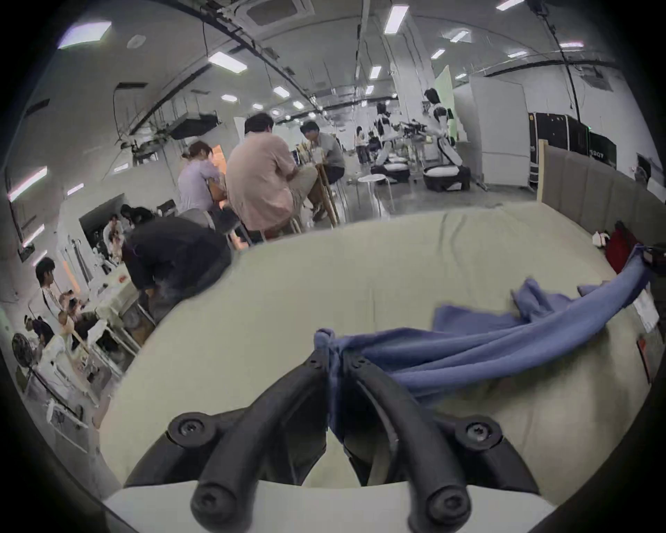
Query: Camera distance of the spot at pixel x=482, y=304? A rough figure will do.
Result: Roughly 0.35 m
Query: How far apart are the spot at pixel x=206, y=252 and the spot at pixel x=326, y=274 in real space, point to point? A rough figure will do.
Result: Roughly 0.57 m
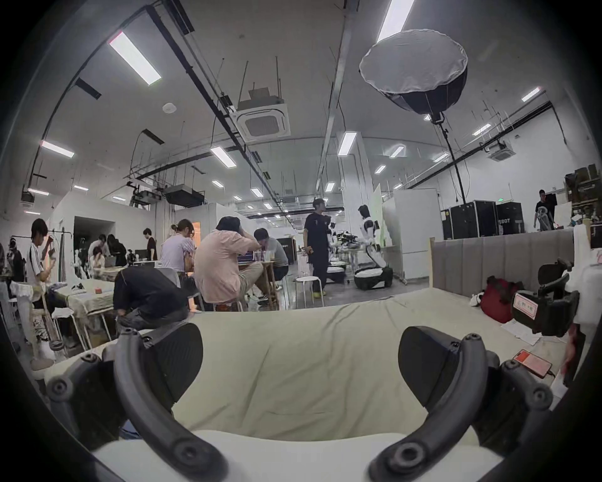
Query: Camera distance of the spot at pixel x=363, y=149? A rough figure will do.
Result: Roughly 5.56 m
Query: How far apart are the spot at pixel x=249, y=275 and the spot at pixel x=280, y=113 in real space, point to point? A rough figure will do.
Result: Roughly 2.71 m
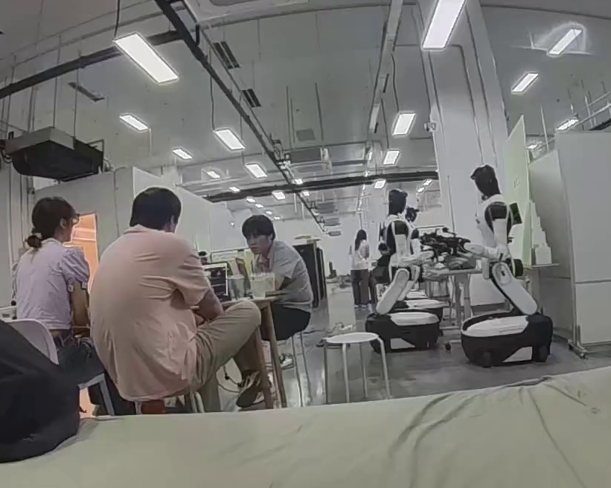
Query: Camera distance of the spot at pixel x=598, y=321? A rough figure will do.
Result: Roughly 2.72 m
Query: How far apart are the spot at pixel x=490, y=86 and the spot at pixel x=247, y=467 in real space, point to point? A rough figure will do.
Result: Roughly 6.14 m
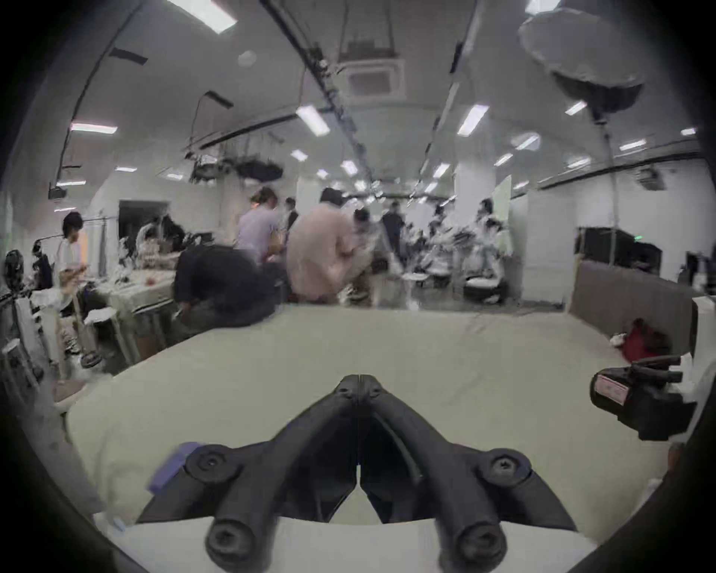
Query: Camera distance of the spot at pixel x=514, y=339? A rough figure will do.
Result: Roughly 0.69 m
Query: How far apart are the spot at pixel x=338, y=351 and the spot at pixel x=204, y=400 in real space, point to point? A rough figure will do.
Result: Roughly 0.42 m
